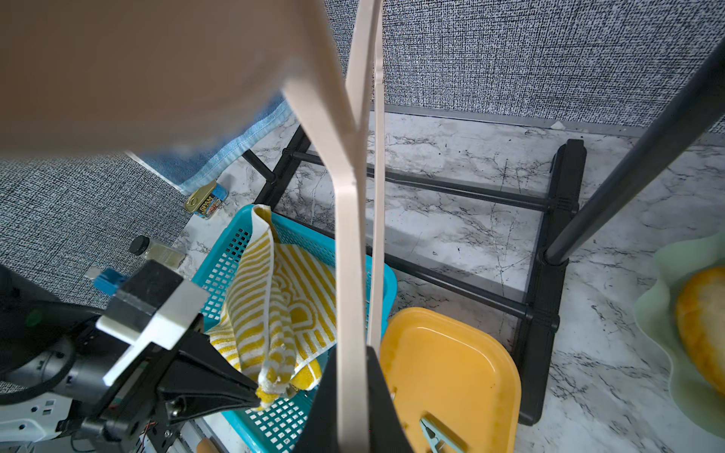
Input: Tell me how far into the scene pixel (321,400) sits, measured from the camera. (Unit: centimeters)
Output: 7 centimeters
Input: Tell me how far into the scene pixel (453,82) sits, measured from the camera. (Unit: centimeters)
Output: 48 centimeters
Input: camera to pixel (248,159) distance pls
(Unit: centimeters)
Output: 55 centimeters
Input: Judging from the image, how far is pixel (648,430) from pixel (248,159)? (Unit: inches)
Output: 28 inches
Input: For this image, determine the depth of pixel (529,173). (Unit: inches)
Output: 18 inches
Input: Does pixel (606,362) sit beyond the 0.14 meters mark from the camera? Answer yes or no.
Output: yes
